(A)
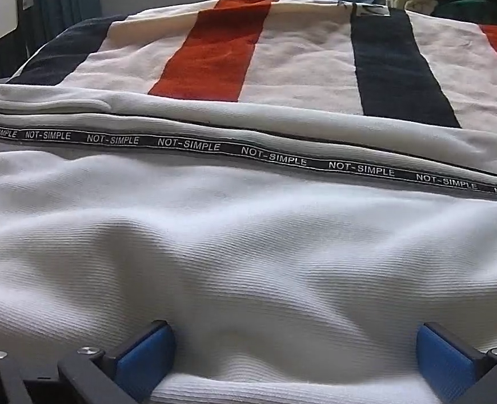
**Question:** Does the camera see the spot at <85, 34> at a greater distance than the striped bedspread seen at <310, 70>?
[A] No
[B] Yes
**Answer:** [B] Yes

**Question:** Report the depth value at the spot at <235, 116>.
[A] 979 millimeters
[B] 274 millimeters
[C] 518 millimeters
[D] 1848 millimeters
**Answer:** [B] 274 millimeters

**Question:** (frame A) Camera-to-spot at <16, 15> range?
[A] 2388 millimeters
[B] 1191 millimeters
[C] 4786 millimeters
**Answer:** [B] 1191 millimeters

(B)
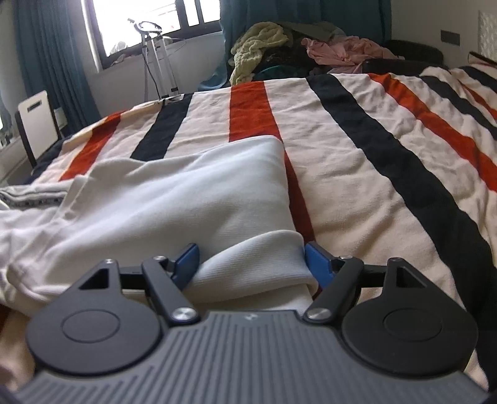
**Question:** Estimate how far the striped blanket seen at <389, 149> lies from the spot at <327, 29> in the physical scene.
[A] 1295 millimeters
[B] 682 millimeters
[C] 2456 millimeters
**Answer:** [A] 1295 millimeters

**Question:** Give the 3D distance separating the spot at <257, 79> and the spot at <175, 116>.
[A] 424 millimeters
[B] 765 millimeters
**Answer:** [B] 765 millimeters

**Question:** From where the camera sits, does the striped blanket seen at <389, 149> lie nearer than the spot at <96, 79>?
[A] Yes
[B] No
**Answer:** [A] Yes

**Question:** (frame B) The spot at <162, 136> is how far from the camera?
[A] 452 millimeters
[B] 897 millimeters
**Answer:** [A] 452 millimeters

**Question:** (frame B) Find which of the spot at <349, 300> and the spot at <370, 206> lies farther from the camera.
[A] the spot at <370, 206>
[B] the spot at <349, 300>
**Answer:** [A] the spot at <370, 206>

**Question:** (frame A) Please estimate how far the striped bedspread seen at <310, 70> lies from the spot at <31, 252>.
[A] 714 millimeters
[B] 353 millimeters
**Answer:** [B] 353 millimeters

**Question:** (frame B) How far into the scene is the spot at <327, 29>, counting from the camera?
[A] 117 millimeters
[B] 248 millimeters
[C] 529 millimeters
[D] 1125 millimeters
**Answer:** [D] 1125 millimeters

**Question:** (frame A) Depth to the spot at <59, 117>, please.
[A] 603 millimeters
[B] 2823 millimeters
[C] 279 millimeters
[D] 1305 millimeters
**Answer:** [C] 279 millimeters

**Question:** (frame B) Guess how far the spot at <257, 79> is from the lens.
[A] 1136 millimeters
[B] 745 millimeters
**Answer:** [A] 1136 millimeters

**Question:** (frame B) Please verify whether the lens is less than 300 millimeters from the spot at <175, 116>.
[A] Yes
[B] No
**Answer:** [B] No

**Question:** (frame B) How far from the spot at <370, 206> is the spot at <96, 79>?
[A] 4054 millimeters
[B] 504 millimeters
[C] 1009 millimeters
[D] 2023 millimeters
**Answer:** [D] 2023 millimeters

